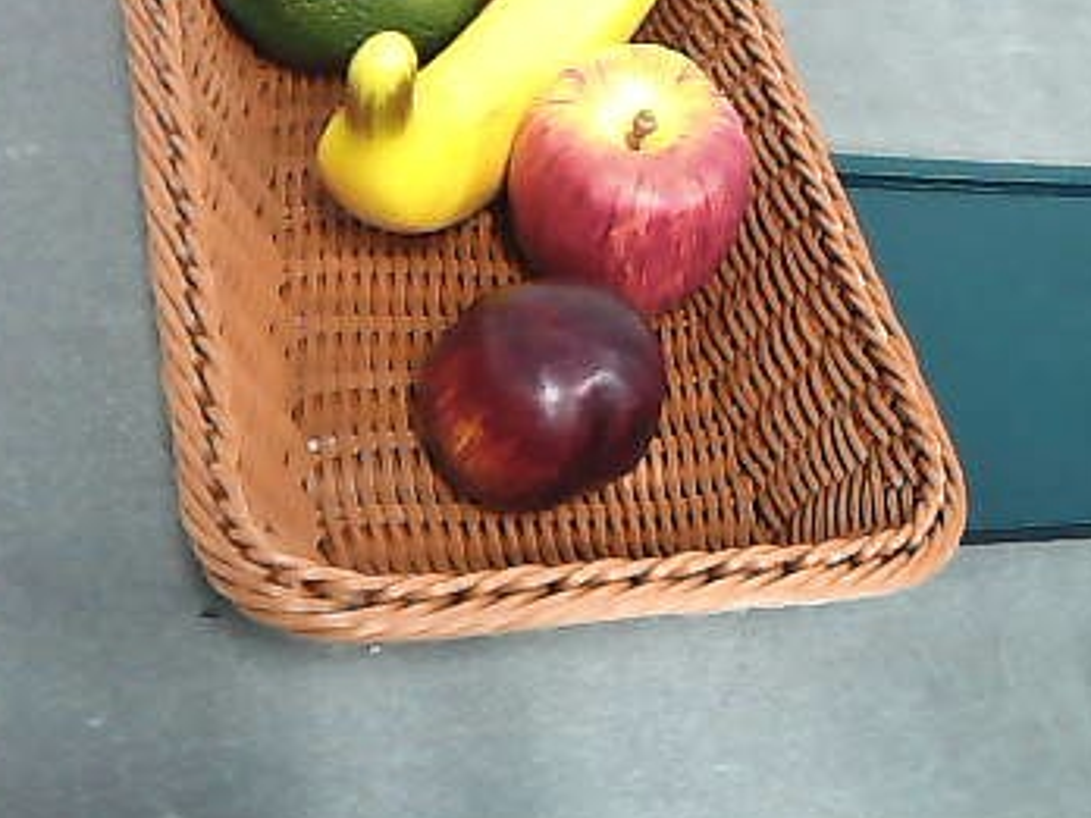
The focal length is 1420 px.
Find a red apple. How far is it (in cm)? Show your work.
Location: (628, 183)
Opposite edges: (520, 126), (742, 213)
Size in the image = sqrt((742 - 520)**2 + (213 - 126)**2) = 238 px
Physical size ~ 6.6 cm
Depth = focal length * physical size / size in the image = 1420 * 6.6 / 238 = 39.4 cm
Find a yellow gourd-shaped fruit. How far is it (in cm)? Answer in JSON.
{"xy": [418, 142], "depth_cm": 37.3}
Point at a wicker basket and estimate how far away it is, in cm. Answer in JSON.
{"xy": [794, 481], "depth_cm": 41.1}
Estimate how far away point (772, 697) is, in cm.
39.9
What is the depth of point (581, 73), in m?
0.399
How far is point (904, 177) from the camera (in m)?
0.531
